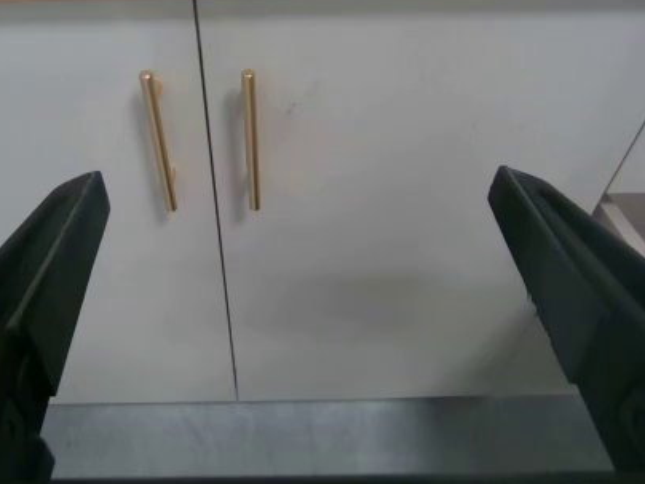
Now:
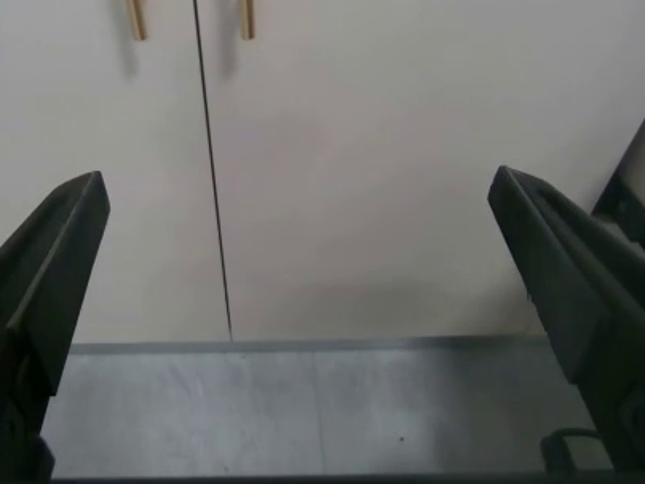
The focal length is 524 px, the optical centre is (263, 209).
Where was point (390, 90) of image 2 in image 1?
[368, 232]
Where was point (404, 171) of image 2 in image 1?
[382, 285]
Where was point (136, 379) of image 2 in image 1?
[154, 428]
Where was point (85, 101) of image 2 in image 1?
[124, 241]
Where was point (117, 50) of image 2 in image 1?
[151, 209]
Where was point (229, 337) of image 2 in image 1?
[234, 397]
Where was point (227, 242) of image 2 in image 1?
[236, 332]
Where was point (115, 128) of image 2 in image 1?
[147, 258]
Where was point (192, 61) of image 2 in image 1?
[210, 215]
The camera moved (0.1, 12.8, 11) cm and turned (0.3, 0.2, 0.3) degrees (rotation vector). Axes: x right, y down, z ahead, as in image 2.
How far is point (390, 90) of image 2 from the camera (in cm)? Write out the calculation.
In image 1: (368, 232)
Lens distortion: small
Without the rotation = (368, 232) rotated by (-0.3, -0.2, -0.3) degrees = (366, 234)
Parallax in y = 234 - 90 = 144 px
Pixels from centre = 234 - 209 = 25 px
Depth = (focal length * move down - pixels from centre * move ahead) / parallax = (524 * 12.8 - 25 * 11) / 144 = (6707.2 - 275) / 144 = 6432.2 / 144 = 44.7 cm
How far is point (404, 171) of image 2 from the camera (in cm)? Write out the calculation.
In image 1: (382, 285)
Lens distortion: small
Without the rotation = (382, 285) rotated by (-0.3, -0.2, -0.3) degrees = (381, 287)
Parallax in y = 287 - 171 = 116 px
Pixels from centre = 287 - 209 = 78 px
Depth = (focal length * move down - pixels from centre * move ahead) / parallax = (524 * 12.8 - 78 * 11) / 116 = (6707.2 - 858) / 116 = 5849.2 / 116 = 50.4 cm
